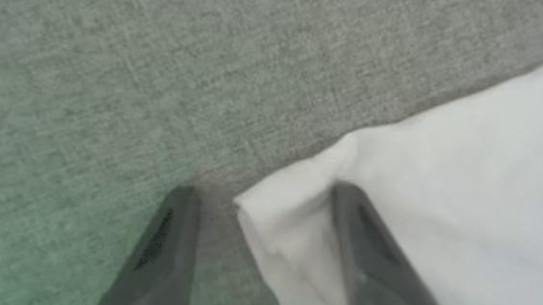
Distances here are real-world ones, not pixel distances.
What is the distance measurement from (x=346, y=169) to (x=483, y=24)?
0.142 feet

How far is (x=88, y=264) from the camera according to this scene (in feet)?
0.301

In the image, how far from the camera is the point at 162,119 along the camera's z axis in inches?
3.61

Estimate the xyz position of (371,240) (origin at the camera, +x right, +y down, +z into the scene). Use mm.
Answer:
(18, 16, 85)

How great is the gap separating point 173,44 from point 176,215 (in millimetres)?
33

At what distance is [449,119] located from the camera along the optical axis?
10.0cm

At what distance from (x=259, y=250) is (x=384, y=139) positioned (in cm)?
3.4

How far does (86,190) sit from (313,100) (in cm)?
4.7

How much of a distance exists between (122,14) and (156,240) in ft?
0.142

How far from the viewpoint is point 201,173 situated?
0.093m

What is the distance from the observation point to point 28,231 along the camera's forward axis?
0.090m

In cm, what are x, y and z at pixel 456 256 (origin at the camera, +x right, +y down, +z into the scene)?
(4.0, 2.3, 10.4)

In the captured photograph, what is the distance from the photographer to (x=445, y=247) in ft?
0.341

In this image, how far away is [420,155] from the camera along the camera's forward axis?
0.100 meters

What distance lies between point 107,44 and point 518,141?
0.090m

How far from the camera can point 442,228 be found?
0.103 m

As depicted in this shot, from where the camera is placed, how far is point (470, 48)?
9.8cm

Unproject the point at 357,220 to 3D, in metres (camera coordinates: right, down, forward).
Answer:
(0.016, 0.013, 0.088)
